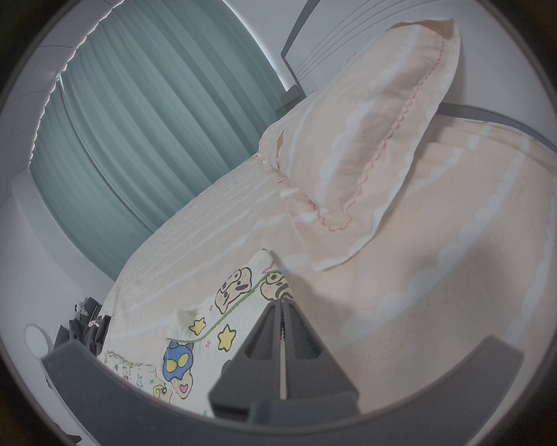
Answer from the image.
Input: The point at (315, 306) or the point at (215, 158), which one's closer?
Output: point at (315, 306)
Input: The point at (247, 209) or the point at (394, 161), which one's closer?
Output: point at (394, 161)
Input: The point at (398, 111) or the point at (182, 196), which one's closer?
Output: point at (398, 111)
